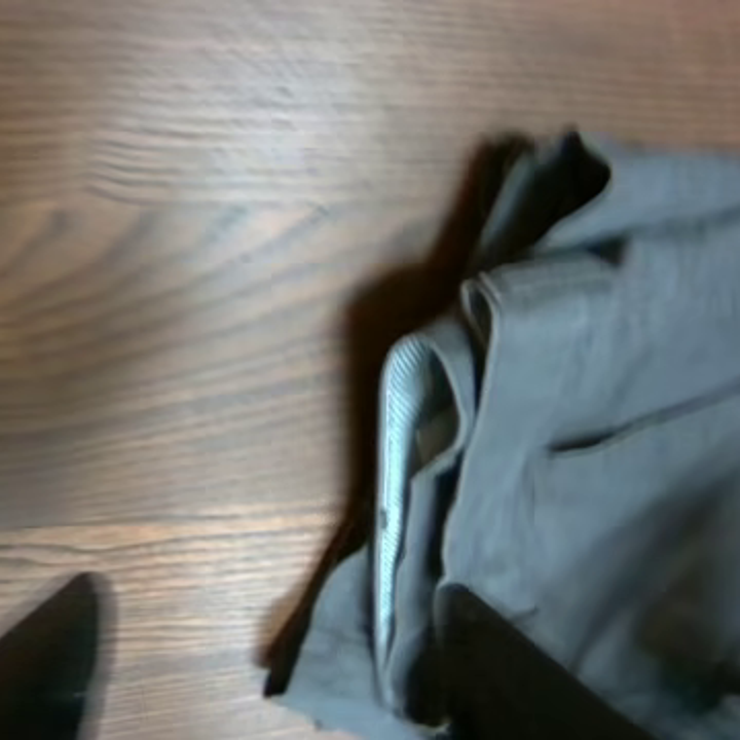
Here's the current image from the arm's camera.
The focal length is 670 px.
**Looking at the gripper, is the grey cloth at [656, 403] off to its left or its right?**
With respect to the fingers, the grey cloth at [656, 403] is located on the right.

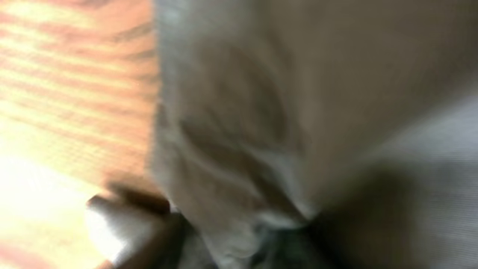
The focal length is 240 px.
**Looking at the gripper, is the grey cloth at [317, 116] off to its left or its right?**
With respect to the fingers, the grey cloth at [317, 116] is located on the right.

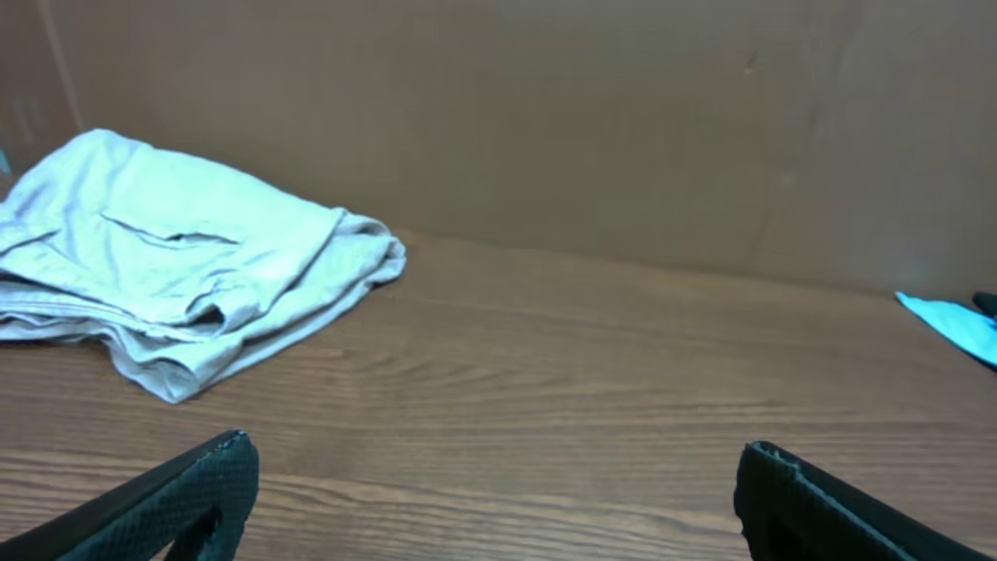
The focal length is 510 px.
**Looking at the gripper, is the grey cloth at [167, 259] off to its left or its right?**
With respect to the fingers, the grey cloth at [167, 259] is located on the left.

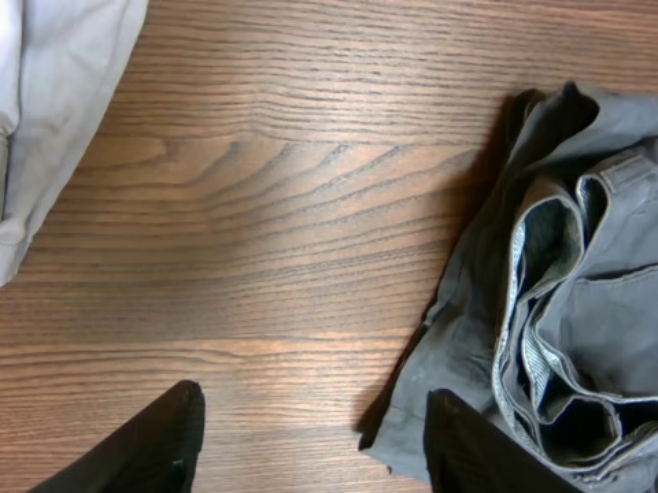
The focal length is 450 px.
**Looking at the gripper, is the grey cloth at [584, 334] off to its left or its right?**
With respect to the fingers, the grey cloth at [584, 334] is located on the right.

